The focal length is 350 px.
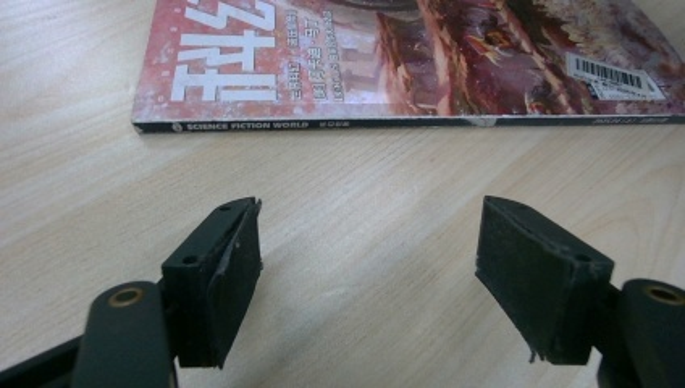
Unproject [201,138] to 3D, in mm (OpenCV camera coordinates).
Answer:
(-56, -22, 138)

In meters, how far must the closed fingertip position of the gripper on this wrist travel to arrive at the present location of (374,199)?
0.02

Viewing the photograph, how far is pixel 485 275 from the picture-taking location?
0.307 ft

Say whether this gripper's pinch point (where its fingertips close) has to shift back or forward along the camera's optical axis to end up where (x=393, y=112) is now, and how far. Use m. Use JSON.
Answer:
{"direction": "forward", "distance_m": 0.032}

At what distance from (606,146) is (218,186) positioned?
0.17 meters

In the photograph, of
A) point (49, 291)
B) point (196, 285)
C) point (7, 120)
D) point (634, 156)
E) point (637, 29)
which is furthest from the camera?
point (637, 29)

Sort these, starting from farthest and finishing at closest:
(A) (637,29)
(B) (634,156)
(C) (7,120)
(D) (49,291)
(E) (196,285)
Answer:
(A) (637,29) > (B) (634,156) > (C) (7,120) > (D) (49,291) > (E) (196,285)

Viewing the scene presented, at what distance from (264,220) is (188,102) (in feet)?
0.19

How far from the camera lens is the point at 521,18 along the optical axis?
0.620 ft

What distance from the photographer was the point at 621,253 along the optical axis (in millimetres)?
130

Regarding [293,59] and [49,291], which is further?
[293,59]

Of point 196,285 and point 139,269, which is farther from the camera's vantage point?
point 139,269

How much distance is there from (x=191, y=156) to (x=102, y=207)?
0.03 metres

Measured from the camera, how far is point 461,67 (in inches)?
6.40

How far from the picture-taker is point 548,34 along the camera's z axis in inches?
7.24

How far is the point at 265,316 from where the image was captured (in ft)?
0.35

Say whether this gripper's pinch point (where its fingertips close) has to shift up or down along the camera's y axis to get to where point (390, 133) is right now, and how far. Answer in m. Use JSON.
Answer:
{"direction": "up", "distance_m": 0.033}

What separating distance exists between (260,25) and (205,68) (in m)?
0.04

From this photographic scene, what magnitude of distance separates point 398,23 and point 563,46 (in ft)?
0.29

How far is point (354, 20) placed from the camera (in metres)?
0.17

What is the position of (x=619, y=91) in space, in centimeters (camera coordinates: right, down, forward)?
(13.3, -4.9, 16.7)

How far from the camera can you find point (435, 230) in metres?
0.13

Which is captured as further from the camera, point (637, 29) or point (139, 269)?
point (637, 29)

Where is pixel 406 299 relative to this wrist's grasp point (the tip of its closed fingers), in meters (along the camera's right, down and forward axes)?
(0.011, 0.027, 0.001)

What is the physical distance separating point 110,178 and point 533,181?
162mm

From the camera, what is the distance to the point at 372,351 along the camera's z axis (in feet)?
0.35

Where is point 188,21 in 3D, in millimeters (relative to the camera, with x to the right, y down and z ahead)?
(-72, -80, 161)
